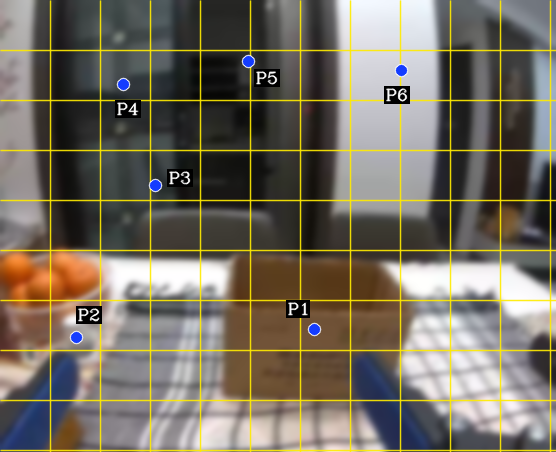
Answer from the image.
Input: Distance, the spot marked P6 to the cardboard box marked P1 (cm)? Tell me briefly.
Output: About 160 cm apart.
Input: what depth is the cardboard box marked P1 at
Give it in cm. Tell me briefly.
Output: Looks like 36 cm.
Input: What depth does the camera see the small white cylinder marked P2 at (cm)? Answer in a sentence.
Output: The small white cylinder marked P2 sits about 41 cm away.
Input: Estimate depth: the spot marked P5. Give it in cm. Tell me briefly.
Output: 333 cm.
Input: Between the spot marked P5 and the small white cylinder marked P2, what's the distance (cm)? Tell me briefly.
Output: About 353 cm, straight-line.
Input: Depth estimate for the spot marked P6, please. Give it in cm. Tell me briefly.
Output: Maybe 151 cm.
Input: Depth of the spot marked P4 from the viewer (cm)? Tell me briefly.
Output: Approximately 147 cm.
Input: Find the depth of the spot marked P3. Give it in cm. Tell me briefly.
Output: Estimated at 167 cm.
